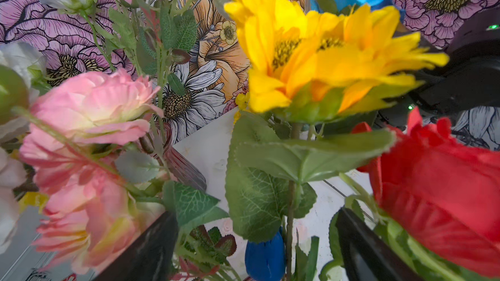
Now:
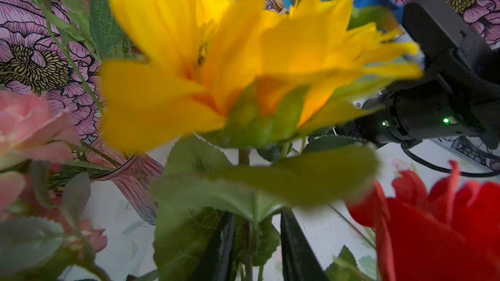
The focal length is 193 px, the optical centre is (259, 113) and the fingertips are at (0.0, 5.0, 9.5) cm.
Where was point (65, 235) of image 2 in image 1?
[158, 168]
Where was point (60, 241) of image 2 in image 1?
[157, 171]
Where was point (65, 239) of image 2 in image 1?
[159, 171]
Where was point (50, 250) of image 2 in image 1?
[151, 175]
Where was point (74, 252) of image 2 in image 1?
[162, 182]
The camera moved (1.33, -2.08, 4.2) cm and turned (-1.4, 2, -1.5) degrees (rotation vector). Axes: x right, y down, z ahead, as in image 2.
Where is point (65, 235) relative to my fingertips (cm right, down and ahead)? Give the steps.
Match in image 1: (158, 168)
Lens distortion: small
Corrected for the turn = (158, 168) rotated by (1.4, -2, 1.5) degrees = (149, 161)
Parallax in x = 149 − 65 = 84 px
Pixels from centre = 149 − 259 = -110 px
Depth = (focal length × move right − pixels from centre × move ahead) ÷ parallax = (193 × 1.33 − (-110) × 4.2) ÷ 84 = (256.69 − (-462)) ÷ 84 = 718.69 ÷ 84 = 8.6 cm
Right of the camera ≈ -8.6 cm
Down from the camera ≈ 5.1 cm
Offset = (right, down, depth) − fingertips = (-8.6, 5.1, 8.6) − (0.0, 5.0, 9.5) = (-8.6, 0.1, -0.9) cm
Between the fingers? no
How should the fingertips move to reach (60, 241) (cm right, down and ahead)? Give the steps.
Match in image 1: (157, 171)
Lens distortion: small
Corrected for the turn = (157, 171) rotated by (1.4, -2, 1.5) degrees = (148, 164)
Parallax in x = 148 − 60 = 88 px
Pixels from centre = 148 − 259 = -111 px
Depth = (focal length × move right − pixels from centre × move ahead) ÷ parallax = (193 × 1.33 − (-111) × 4.2) ÷ 88 = (256.69 − (-466.2)) ÷ 88 = 722.89 ÷ 88 = 8.2 cm
Right of the camera ≈ -8.5 cm
Down from the camera ≈ 5.2 cm
Offset = (right, down, depth) − fingertips = (-8.5, 5.2, 8.2) − (0.0, 5.0, 9.5) = (-8.5, 0.2, -1.3) cm
Between the fingers? no
